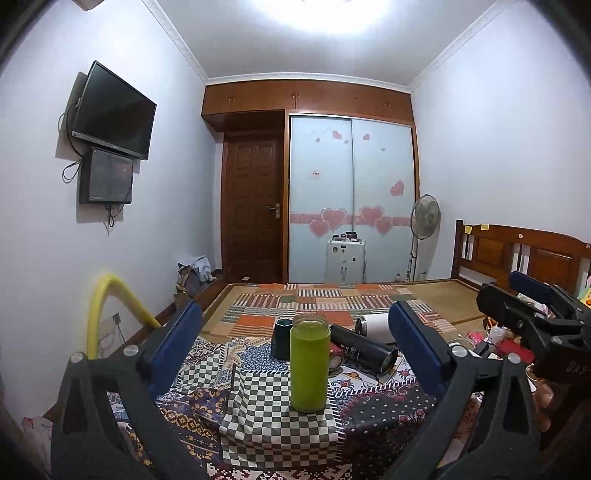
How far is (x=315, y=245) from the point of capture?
94.94 inches

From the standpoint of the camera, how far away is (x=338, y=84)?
2.17 metres

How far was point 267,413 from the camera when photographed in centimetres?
29.6

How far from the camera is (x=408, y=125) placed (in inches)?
87.22

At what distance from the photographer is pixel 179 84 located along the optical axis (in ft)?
5.06

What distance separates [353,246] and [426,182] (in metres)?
1.14

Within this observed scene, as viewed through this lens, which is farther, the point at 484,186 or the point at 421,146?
the point at 421,146

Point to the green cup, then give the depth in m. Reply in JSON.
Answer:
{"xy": [309, 364], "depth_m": 0.290}

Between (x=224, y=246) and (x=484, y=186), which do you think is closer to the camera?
(x=484, y=186)

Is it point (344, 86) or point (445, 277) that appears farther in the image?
point (344, 86)

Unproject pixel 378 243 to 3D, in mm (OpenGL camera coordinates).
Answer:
(908, -57, -2386)

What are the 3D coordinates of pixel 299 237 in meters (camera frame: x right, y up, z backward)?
(0.046, 0.008, -2.406)

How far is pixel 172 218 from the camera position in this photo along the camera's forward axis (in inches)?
70.95

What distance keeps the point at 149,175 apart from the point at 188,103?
998 millimetres

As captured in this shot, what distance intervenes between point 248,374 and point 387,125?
2685 millimetres

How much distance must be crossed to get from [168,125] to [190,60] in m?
0.83

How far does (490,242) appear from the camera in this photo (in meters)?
1.16

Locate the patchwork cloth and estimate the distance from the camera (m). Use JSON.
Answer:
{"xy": [259, 417], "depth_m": 0.283}

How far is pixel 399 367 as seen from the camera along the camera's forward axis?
0.41m
